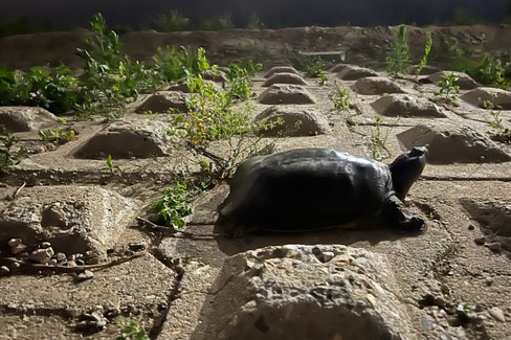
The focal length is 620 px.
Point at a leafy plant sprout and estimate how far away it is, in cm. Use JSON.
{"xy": [398, 53], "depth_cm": 199.4}
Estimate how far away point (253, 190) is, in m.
0.69
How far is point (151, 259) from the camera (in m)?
0.64
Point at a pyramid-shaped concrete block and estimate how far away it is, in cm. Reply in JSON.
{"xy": [453, 144], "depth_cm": 94.1}
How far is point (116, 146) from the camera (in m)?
0.96
